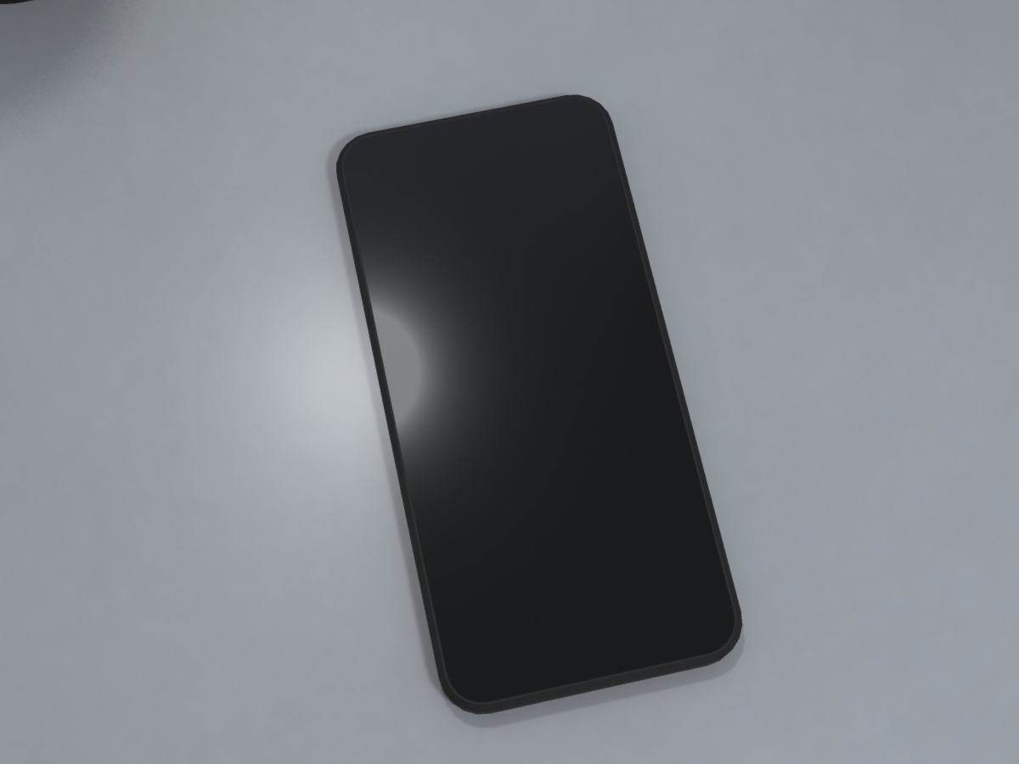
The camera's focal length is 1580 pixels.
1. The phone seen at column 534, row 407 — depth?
14.7 inches
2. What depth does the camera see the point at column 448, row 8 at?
16.3 inches
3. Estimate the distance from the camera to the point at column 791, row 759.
14.1 inches
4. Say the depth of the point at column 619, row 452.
14.6 inches
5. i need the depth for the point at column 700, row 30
16.3 inches
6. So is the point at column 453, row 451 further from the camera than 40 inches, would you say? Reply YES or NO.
NO
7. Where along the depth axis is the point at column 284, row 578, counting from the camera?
14.5 inches
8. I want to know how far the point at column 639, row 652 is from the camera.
14.0 inches
